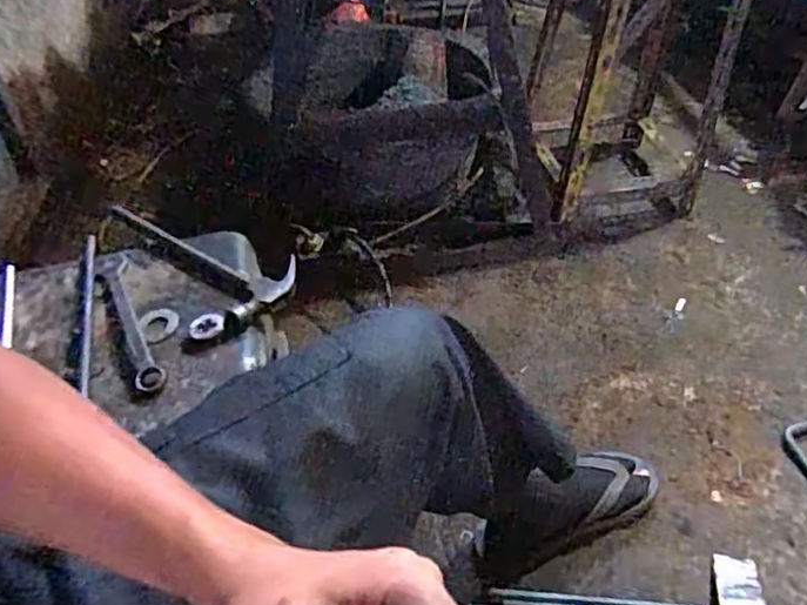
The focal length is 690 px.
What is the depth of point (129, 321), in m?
0.722
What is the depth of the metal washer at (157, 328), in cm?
72.2
